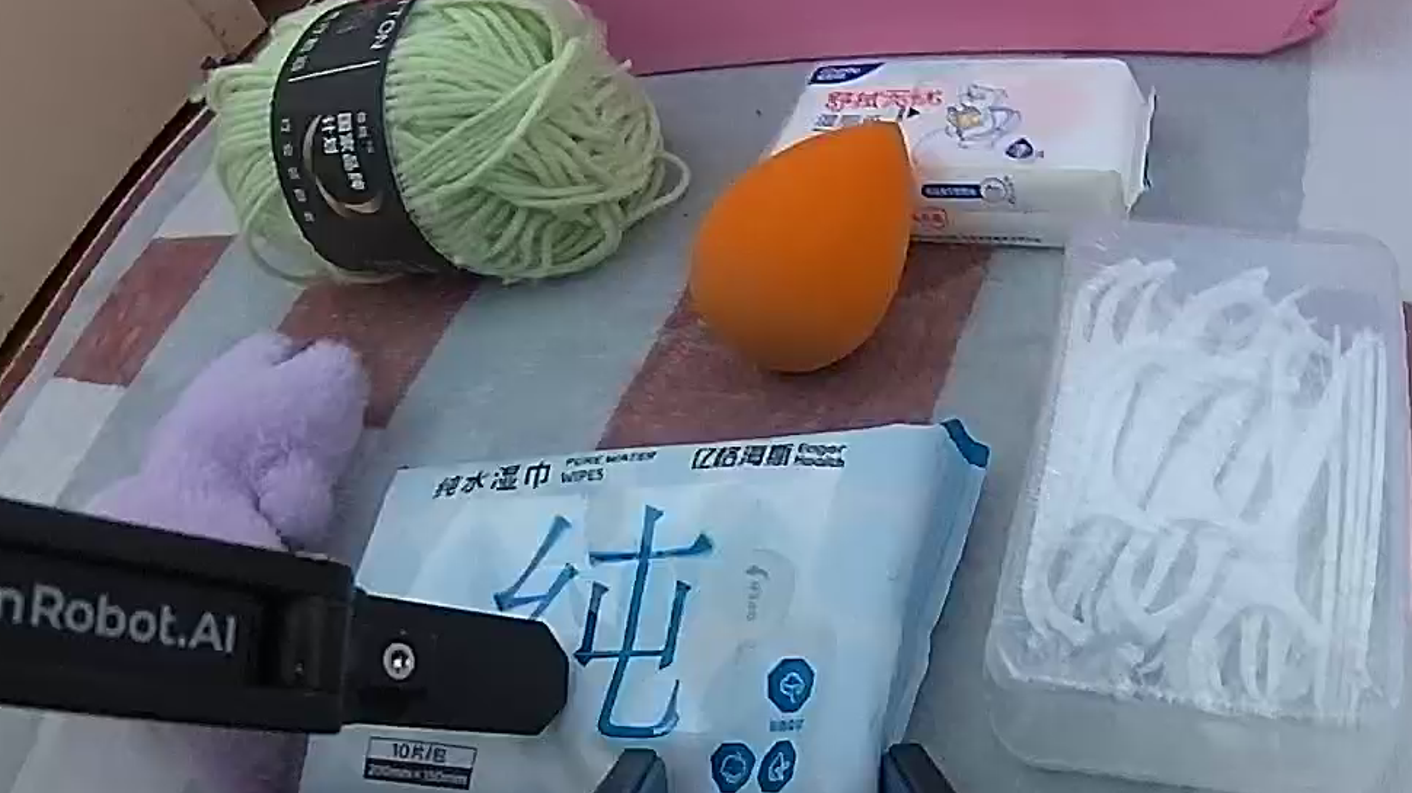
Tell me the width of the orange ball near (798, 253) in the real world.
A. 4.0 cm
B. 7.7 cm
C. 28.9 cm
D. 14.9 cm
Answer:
A
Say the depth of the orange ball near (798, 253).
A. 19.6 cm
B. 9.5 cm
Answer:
A
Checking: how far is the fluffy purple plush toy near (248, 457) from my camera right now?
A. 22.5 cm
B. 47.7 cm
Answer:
A
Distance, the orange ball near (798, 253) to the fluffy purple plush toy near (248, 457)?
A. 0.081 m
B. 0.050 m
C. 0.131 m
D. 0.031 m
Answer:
C
